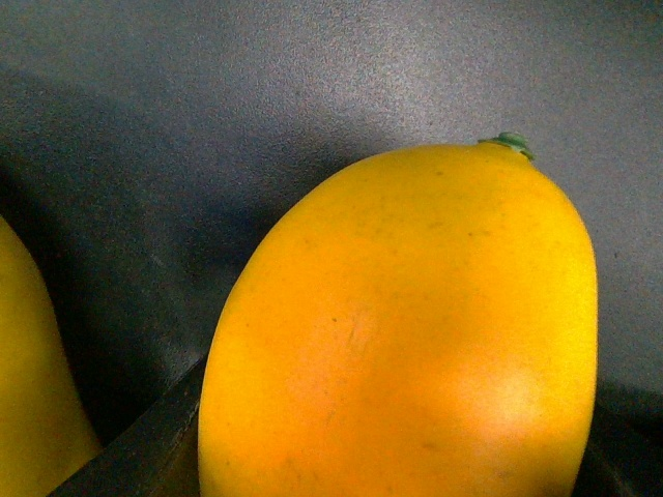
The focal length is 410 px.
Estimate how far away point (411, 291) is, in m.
0.06
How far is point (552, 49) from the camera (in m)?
0.09
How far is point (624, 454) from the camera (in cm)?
6.4
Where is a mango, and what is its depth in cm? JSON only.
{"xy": [414, 322], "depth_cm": 5.4}
